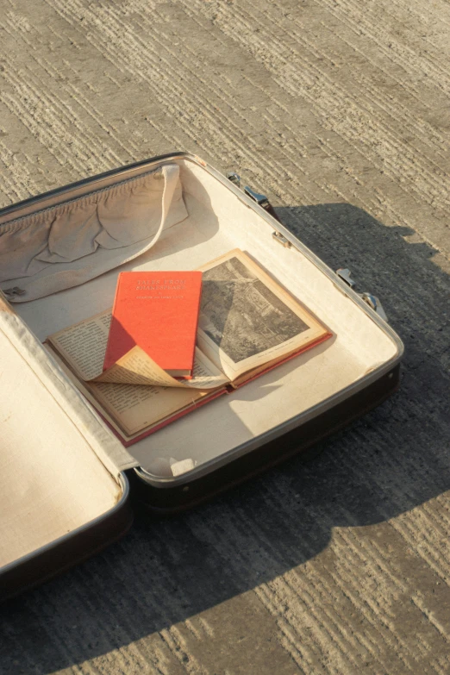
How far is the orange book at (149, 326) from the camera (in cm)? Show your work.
Endpoints: (173, 271), (173, 378)
True size ≈ 15.5 cm
Size in the image = 378 - 271 = 107 px
Focal length ≈ 1770 px
Depth = focal length · true size / size in the image = 1770 · 15.5 / 107 = 256.4 cm
